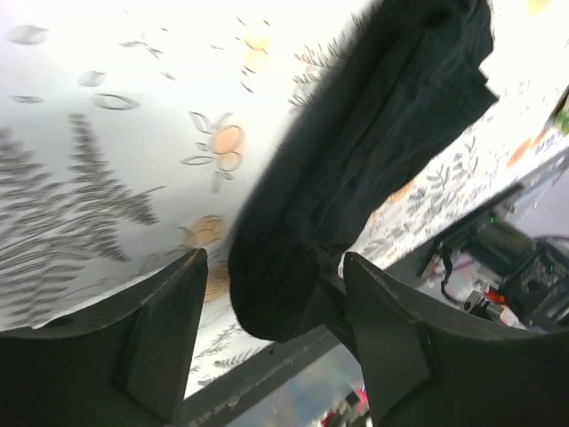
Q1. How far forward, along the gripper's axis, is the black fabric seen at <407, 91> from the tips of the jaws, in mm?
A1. Close to 54 mm.

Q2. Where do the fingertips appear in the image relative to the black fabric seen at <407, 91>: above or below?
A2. In the image, the fingertips are below the black fabric seen at <407, 91>.

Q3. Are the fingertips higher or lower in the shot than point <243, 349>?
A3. In the shot, the fingertips appear higher than point <243, 349>.

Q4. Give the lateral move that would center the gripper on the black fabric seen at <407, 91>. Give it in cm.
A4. 6 cm right or so.

